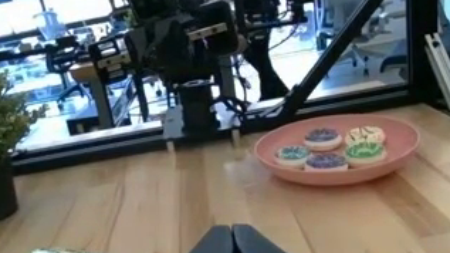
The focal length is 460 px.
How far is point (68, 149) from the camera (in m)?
0.814
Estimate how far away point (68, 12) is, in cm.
377.3
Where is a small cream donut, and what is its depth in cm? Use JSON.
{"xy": [291, 155], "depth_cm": 58.1}
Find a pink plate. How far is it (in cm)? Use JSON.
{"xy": [345, 121], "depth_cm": 65.7}
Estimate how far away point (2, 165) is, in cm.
59.6
